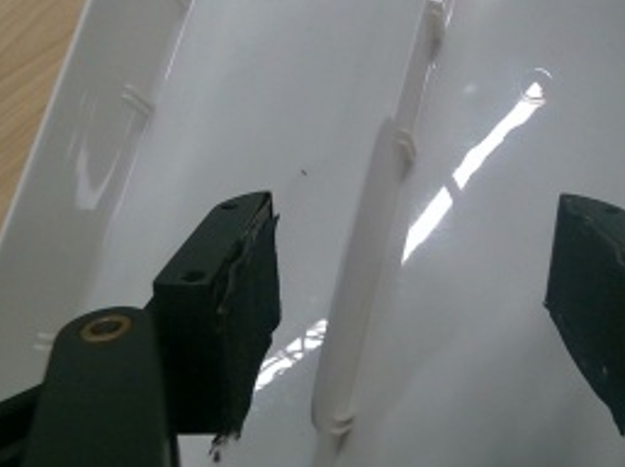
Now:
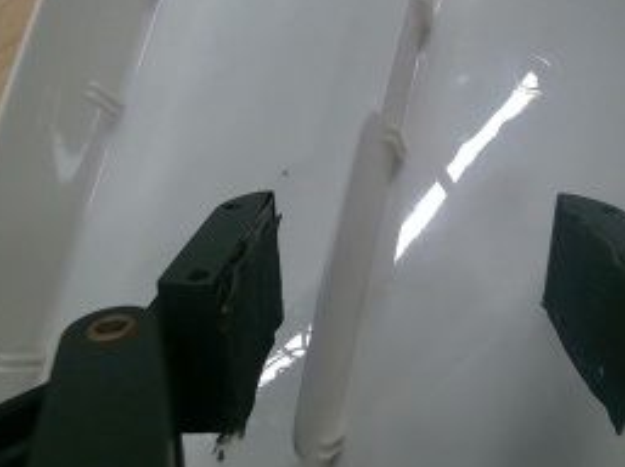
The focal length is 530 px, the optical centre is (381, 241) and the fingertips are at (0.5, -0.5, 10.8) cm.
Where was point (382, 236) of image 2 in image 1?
[392, 237]
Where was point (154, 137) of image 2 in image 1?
[182, 138]
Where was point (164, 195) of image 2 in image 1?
[189, 193]
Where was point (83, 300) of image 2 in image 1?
[112, 291]
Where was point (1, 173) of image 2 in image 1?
[45, 168]
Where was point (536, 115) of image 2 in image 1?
[540, 123]
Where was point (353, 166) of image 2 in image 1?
[367, 168]
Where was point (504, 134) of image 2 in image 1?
[510, 141]
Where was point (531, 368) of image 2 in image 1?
[532, 368]
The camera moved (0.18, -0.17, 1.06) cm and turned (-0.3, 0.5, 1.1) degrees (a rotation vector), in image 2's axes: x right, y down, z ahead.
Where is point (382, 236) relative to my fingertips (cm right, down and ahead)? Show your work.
In image 1: (392, 237)
Lens distortion: small
Without the rotation = (392, 237) rotated by (0.3, -0.5, -1.1) degrees = (387, 234)
Parallax in x = 387 - 382 = 5 px, too small to triangulate
Depth by eye ≈ 13.4 cm
Right of the camera = (x - centre x) * depth / focal length = (382 - 381) * 13.4 / 530 = 0.0 cm
Down from the camera = (y - centre y) * depth / focal length = (236 - 241) * 13.4 / 530 = -0.1 cm
From the fingertips = (right, down, depth) - fingertips = (0.0, -0.1, 13.4) - (0.5, -0.5, 10.8) = (-0.5, 0.4, 2.6) cm
Is that point where the fingertips would close? no
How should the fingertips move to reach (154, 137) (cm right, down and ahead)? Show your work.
In image 1: (182, 138)
Lens distortion: small
Without the rotation = (182, 138) rotated by (0.3, -0.5, -1.1) degrees = (175, 139)
Parallax in x = 175 - 154 = 21 px
Pixels from centre = 175 - 381 = -206 px
Depth = (focal length * move right - pixels from centre * move ahead) / parallax = (530 * 0.18 - (-206) * 1.06) / 21 = (95.4 - (-218.36)) / 21 = 313.76 / 21 = 14.9 cm
Right of the camera = (x - centre x) * depth / focal length = (154 - 381) * 14.9 / 530 = -6.4 cm
Down from the camera = (y - centre y) * depth / focal length = (137 - 241) * 14.9 / 530 = -2.9 cm
From the fingertips = (right, down, depth) - fingertips = (-6.4, -2.9, 14.9) - (0.5, -0.5, 10.8) = (-6.9, -2.4, 4.1) cm
Is that point where the fingertips would close? no
